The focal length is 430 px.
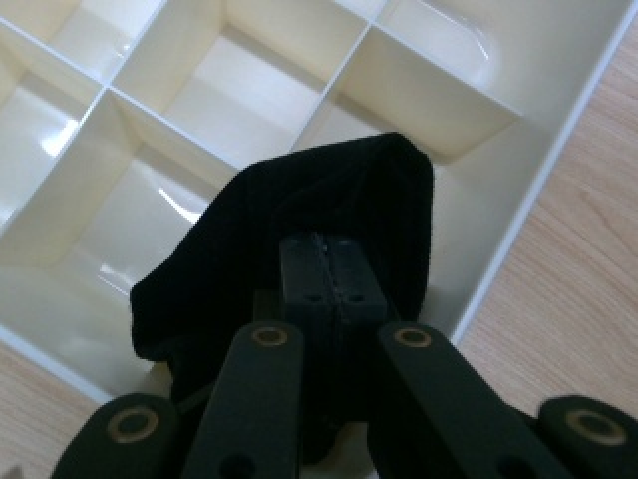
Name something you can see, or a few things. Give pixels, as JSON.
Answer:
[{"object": "black cloth", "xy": [296, 226]}]

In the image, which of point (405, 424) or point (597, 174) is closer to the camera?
point (405, 424)

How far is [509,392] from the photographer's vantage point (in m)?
0.184

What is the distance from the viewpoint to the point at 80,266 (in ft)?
0.527

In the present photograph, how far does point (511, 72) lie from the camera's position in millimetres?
186

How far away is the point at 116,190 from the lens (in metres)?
0.166

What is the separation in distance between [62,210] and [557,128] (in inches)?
5.88

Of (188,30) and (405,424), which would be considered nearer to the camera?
(405,424)

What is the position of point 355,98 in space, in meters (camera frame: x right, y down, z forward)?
(0.015, -0.058, 0.182)

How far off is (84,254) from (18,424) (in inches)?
2.71

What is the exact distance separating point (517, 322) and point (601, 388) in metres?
0.044

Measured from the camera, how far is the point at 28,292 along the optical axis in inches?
4.70

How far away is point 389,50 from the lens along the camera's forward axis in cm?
14.4

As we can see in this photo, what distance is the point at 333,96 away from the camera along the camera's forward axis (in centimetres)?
16.6

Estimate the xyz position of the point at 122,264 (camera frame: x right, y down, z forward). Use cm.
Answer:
(-7.7, 1.0, 16.4)

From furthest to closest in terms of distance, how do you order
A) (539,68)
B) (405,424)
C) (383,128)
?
(383,128) → (539,68) → (405,424)

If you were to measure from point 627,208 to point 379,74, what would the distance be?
129 mm

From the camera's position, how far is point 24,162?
0.532 feet
